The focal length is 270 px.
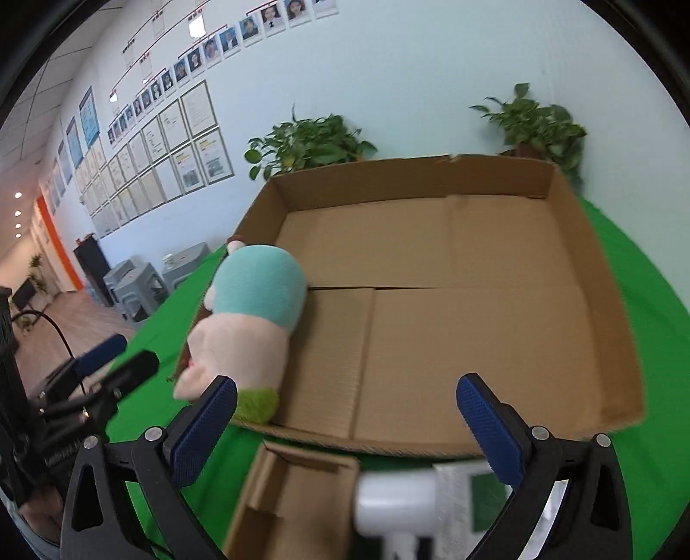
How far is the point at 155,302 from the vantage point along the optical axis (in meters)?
1.645

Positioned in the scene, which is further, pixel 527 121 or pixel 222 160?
pixel 222 160

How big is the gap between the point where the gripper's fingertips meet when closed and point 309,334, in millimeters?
168

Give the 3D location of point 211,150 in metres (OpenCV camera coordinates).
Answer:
(-0.802, -0.895, 1.260)

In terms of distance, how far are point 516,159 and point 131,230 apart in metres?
2.889

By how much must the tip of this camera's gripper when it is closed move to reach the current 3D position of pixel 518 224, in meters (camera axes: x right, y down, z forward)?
(0.251, -0.147, 0.188)

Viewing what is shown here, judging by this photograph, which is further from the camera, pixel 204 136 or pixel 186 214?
pixel 186 214

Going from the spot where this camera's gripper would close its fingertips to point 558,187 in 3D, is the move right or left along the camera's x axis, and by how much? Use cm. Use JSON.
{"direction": "right", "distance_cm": 33.3}

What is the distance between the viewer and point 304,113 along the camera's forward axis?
1.032m

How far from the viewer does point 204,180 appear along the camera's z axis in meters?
1.405

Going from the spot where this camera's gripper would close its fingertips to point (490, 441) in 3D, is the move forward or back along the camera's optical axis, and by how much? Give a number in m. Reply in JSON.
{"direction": "back", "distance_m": 0.053}

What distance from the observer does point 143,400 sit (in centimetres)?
31.0

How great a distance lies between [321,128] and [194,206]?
3.793 feet

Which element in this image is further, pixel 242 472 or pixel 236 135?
pixel 236 135

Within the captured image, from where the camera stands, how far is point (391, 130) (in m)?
1.004

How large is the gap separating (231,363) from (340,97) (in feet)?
4.022

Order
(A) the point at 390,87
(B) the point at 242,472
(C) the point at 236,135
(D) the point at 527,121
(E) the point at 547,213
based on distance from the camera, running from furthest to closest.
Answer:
(C) the point at 236,135, (A) the point at 390,87, (D) the point at 527,121, (E) the point at 547,213, (B) the point at 242,472

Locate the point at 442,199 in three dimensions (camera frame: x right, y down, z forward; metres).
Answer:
(0.150, -0.157, 0.374)

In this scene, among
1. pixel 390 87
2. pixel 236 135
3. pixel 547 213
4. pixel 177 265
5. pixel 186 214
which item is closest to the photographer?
pixel 547 213

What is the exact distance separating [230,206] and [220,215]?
0.128 metres

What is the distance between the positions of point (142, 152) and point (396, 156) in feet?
6.126

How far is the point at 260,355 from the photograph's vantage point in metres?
0.217

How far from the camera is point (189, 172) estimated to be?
138.5 centimetres

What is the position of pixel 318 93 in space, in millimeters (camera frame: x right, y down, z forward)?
(-124, -956, 947)

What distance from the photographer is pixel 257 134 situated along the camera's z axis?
114.6 cm

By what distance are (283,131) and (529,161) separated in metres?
1.057

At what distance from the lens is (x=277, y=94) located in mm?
981
